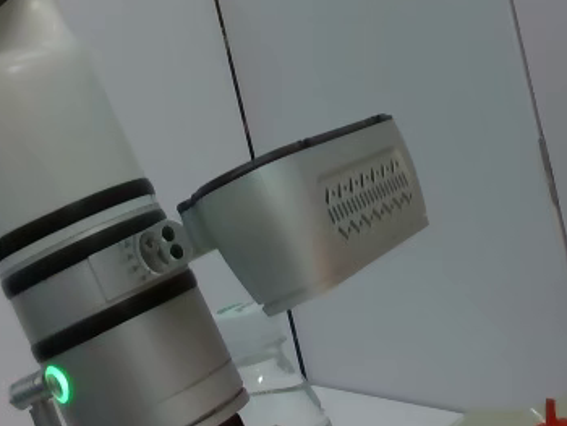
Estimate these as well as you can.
Between point (x=556, y=135) and point (x=313, y=284), the object deeper in the scene is point (x=556, y=135).
Taking depth into account, point (x=520, y=93) and point (x=321, y=261) are 15.2 inches apart.
The depth at point (x=564, y=5) is 24.2 inches.
The distance from point (x=477, y=373) to point (x=313, y=284) is 19.6 inches.
Relative to point (x=321, y=261), point (x=520, y=93) is further back by 13.5 inches.
In this image, the depth of point (x=477, y=373) is roughly 31.1 inches.
